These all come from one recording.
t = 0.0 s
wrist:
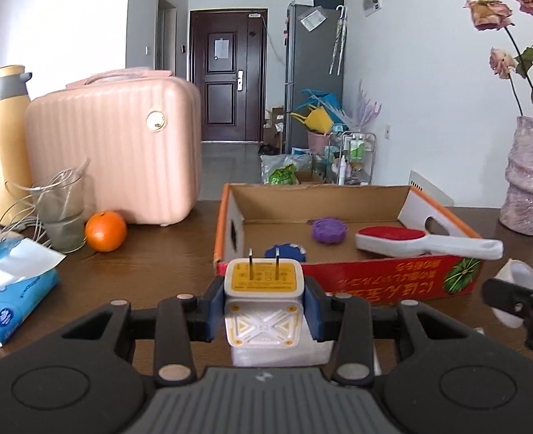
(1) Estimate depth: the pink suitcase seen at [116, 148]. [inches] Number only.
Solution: 16.0
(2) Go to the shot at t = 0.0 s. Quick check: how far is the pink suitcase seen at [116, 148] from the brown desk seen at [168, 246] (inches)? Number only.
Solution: 6.5
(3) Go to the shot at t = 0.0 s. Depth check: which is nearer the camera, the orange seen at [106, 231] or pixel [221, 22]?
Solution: orange seen at [106, 231]
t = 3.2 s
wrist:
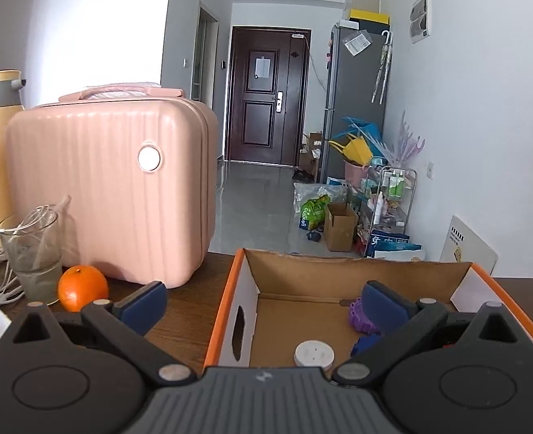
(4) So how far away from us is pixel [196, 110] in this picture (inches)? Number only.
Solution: 13.0
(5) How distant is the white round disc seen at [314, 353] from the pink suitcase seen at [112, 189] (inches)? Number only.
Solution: 11.0
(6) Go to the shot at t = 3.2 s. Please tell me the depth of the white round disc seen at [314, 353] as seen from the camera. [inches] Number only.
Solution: 11.1
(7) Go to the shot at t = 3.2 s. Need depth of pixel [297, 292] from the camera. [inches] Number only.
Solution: 14.9
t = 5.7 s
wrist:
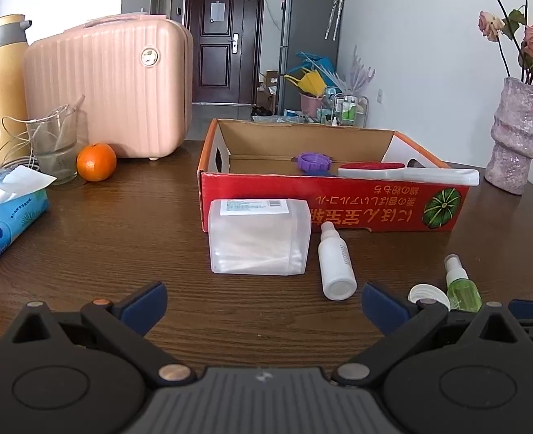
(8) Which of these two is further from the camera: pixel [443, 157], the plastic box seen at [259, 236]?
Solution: pixel [443, 157]
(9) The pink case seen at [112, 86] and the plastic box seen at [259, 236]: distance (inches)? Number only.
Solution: 13.9
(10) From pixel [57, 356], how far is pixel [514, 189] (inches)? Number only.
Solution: 29.0
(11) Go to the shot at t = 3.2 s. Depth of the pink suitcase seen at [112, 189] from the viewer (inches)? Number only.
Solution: 12.3
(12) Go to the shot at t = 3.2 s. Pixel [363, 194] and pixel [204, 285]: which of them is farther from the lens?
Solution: pixel [363, 194]
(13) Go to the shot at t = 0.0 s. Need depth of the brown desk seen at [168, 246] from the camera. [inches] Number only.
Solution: 16.9
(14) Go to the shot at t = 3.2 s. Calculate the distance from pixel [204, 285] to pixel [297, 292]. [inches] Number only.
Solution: 4.8
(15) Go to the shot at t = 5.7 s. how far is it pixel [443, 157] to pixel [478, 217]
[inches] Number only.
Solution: 33.0
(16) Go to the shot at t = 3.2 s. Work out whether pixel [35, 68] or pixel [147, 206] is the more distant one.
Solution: pixel [35, 68]
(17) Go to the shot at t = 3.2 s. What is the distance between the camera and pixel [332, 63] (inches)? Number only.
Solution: 98.8
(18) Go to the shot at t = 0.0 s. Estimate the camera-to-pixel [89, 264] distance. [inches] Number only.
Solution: 14.7
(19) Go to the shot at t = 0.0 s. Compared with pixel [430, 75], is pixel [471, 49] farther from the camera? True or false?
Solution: False.
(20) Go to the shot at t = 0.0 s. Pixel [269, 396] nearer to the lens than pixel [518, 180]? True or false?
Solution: True.
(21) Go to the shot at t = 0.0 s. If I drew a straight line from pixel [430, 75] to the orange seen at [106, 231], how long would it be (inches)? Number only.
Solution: 57.7
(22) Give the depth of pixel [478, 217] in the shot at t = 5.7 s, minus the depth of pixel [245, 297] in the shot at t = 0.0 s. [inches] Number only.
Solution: 11.0
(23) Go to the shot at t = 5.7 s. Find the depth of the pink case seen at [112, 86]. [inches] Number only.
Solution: 15.7
